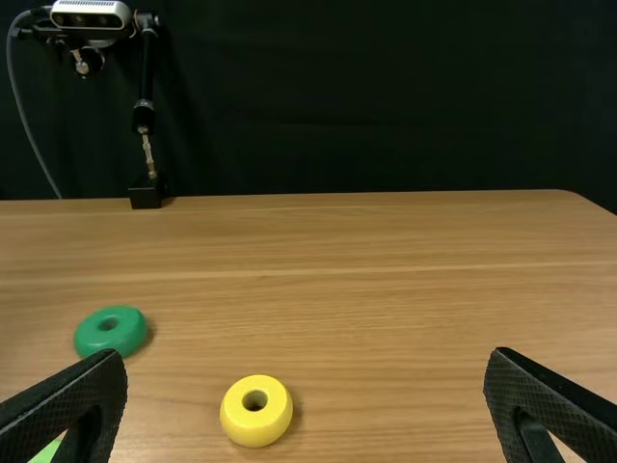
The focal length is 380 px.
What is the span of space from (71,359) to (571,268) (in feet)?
1.709

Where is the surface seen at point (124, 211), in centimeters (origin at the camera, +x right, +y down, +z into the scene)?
(-27.5, -3.4, 57.8)

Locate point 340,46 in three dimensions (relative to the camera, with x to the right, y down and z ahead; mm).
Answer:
(66, -319, 636)

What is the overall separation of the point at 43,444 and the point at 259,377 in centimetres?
21.2

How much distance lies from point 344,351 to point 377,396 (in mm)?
50

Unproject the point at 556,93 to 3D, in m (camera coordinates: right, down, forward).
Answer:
(0.454, -0.251, 0.660)

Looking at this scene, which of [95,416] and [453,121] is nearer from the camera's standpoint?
[95,416]

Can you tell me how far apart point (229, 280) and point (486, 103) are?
0.564m

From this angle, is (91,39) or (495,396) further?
(91,39)

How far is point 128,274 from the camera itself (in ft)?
1.398

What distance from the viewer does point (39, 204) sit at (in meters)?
0.609

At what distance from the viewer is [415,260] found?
444 mm

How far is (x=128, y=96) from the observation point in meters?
0.641

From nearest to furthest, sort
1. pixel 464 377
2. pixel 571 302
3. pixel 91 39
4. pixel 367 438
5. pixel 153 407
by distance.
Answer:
pixel 367 438 → pixel 153 407 → pixel 464 377 → pixel 571 302 → pixel 91 39

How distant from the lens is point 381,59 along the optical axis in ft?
2.108

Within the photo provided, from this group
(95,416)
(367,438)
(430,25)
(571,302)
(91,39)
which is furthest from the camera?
(430,25)

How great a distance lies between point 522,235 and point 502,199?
12.8 cm

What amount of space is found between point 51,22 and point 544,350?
0.627 meters

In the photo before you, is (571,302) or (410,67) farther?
(410,67)

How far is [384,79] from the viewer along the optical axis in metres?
0.657

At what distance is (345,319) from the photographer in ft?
1.164

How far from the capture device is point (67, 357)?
0.317 m

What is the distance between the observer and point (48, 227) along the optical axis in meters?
0.534
